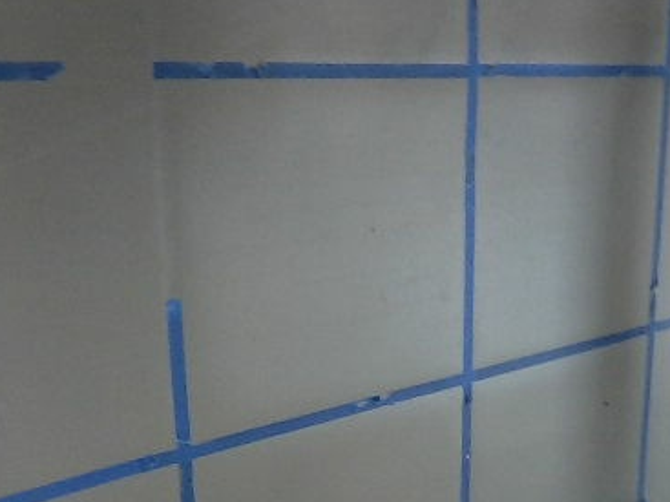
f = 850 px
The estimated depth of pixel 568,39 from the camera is 69.3cm.
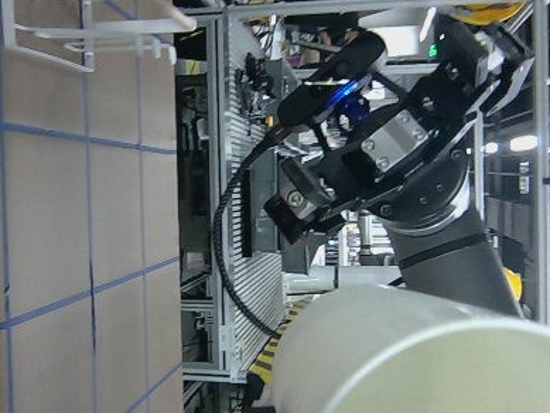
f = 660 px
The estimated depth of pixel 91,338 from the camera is 100.4cm.
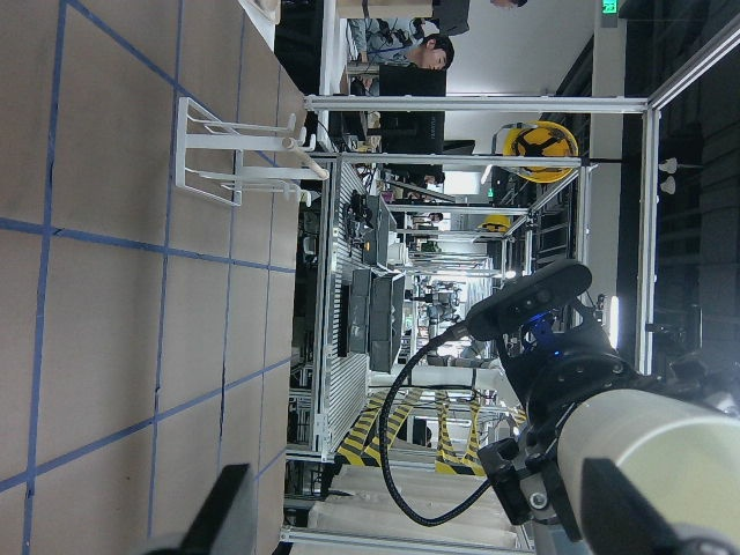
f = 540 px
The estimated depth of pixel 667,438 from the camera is 16.9cm.
